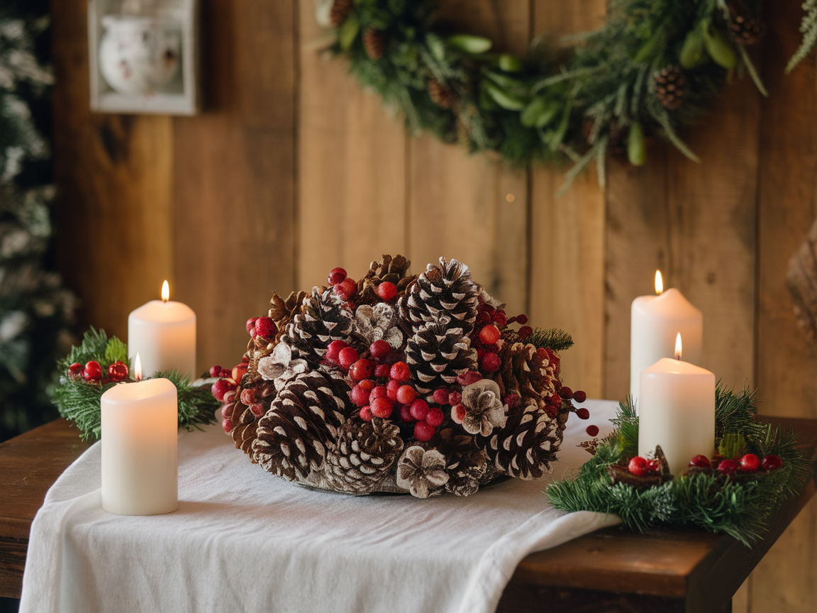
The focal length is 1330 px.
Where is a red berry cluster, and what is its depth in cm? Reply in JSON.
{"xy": [737, 463], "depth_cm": 118.2}
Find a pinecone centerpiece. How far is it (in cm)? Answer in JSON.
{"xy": [397, 386], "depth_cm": 120.3}
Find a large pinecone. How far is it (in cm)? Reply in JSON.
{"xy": [302, 425], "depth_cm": 120.2}
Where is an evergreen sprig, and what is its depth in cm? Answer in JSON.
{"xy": [91, 393], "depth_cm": 143.8}
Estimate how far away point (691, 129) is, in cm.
212.3
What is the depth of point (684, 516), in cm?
114.1
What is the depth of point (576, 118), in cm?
212.6
